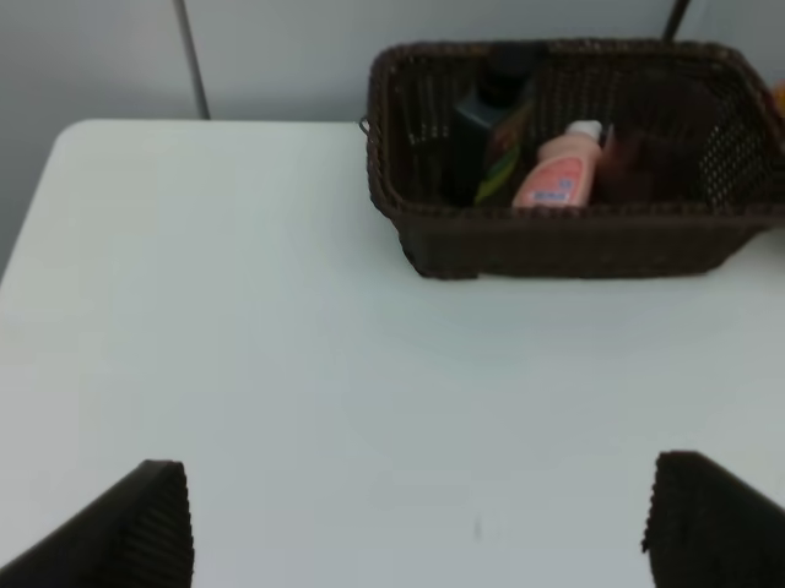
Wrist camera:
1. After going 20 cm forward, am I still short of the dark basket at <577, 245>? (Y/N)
Y
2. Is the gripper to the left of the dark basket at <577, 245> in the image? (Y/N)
Y
